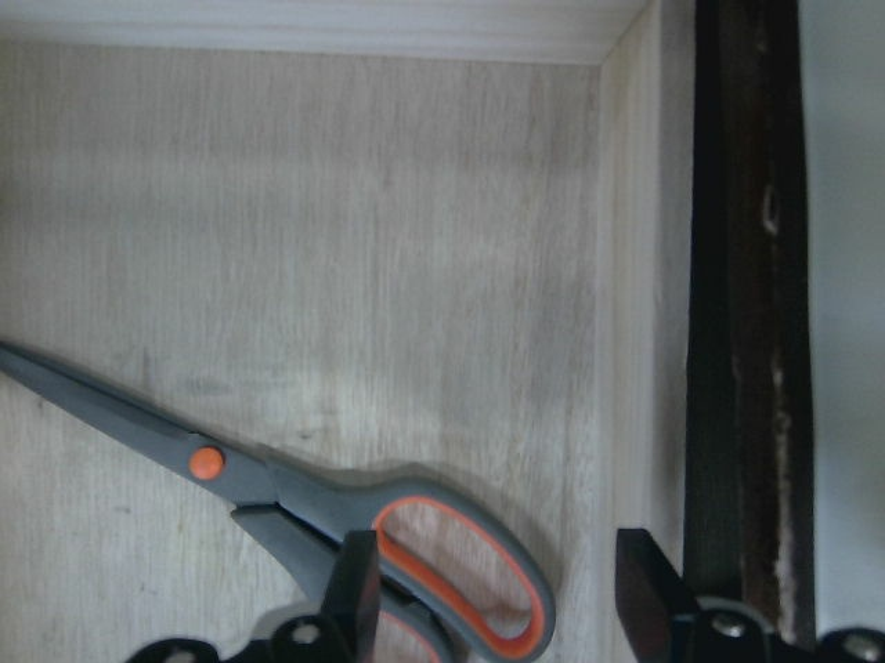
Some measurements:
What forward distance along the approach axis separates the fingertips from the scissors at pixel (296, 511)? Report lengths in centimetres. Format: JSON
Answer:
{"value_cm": 4.0}
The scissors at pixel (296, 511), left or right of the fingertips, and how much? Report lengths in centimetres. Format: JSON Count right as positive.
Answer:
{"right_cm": -5.9}
